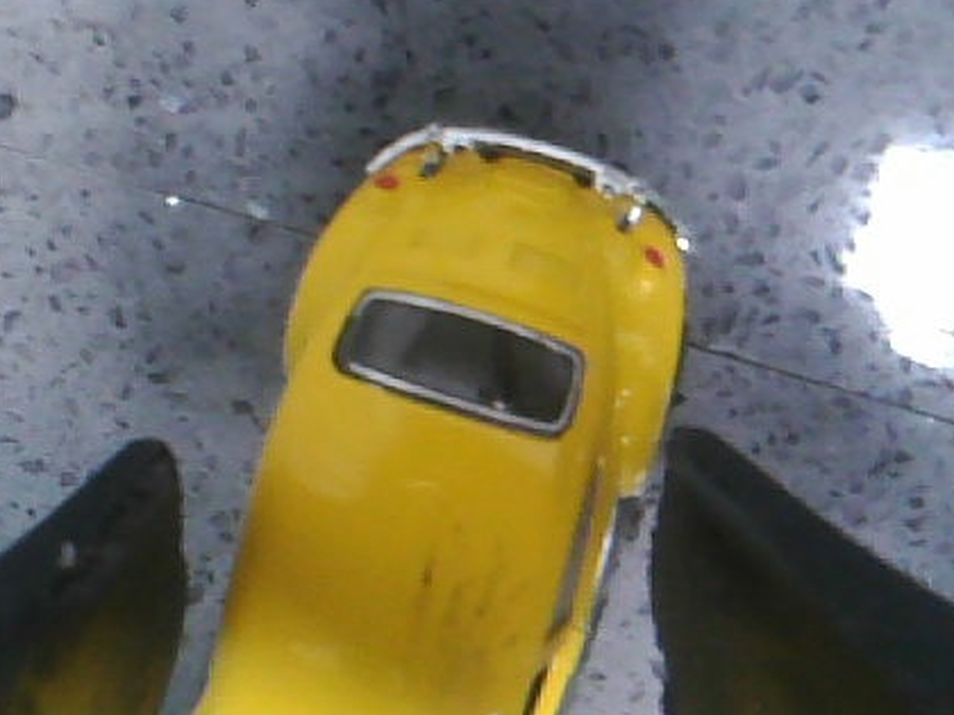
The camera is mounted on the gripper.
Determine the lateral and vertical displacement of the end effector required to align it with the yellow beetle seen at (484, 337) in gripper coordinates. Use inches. Move the gripper 0.3 in right and 0.9 in up.
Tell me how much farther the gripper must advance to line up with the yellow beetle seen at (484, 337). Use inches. It's 0.2 in.
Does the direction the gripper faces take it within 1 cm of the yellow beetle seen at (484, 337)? No.
